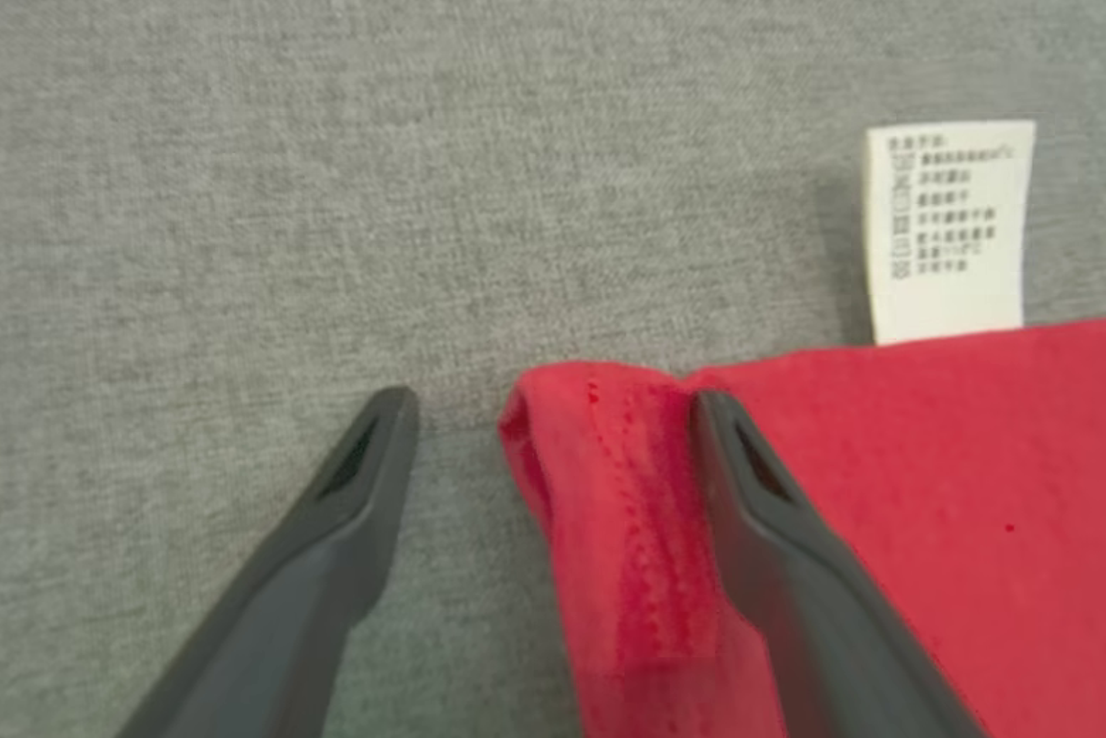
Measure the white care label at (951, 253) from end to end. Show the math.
Real span ≈ 3.4 cm
Edge pixels: (947, 122), (955, 333)
Apparent span = sqrt((955 - 947)^2 + (333 - 122)^2) = 211 px
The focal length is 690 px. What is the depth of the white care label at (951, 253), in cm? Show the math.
Distance from the camera = focal length * real span / apparent span = 690 * 3.4 / 211 = 11.1 cm
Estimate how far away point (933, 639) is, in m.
0.099
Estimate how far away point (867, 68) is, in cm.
12.6
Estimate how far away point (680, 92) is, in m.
0.116
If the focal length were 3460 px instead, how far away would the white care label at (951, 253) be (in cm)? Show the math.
Distance from the camera = focal length * real span / apparent span = 3460 * 3.4 / 211 = 55.8 cm
